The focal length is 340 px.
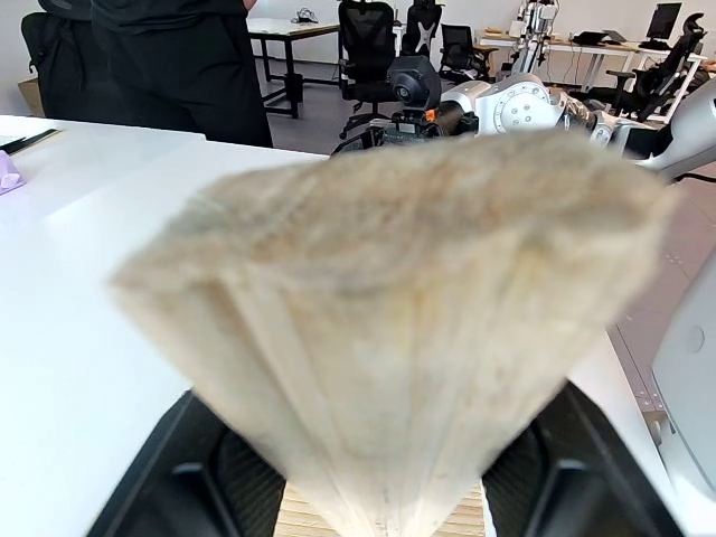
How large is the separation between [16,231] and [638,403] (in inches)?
30.90

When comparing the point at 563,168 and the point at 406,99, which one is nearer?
the point at 563,168

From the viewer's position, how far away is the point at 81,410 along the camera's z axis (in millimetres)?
281

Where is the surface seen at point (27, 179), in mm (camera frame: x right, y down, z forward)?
(-610, -198, 597)

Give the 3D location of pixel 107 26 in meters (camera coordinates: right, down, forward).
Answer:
(-0.620, -0.625, 0.790)

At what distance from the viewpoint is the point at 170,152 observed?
72.2cm

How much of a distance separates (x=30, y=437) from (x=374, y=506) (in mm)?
334

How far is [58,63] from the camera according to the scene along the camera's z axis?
1.276 meters

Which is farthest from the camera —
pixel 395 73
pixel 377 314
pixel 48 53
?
pixel 48 53

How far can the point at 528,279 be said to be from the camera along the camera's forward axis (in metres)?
0.052

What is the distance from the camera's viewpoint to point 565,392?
0.062m

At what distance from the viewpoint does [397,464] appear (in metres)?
0.061

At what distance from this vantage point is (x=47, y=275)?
1.329ft

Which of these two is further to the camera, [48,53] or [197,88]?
[48,53]

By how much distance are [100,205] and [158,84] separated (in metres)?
0.495

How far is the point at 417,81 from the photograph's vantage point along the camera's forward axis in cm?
29.9

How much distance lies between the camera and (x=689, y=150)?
348 millimetres

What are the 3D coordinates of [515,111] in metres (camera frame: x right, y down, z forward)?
(0.156, -0.194, 0.368)

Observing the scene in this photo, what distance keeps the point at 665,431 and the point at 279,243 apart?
1.178 ft

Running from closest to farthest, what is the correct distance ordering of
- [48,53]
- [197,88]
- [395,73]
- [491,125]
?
[395,73], [491,125], [197,88], [48,53]

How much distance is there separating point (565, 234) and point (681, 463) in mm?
318

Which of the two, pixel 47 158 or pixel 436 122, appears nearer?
pixel 436 122

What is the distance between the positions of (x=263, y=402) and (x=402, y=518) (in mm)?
45
